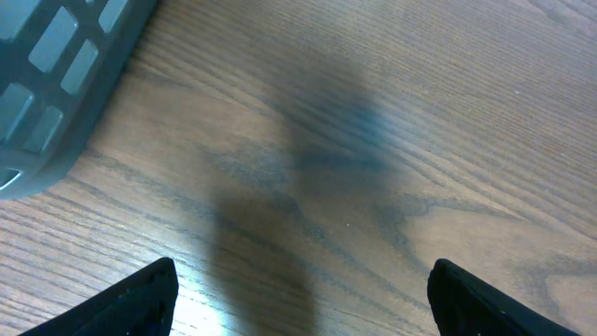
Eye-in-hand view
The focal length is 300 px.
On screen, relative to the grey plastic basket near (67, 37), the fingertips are lower.
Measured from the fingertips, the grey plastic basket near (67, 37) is 14cm away.
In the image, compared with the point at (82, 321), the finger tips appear higher.
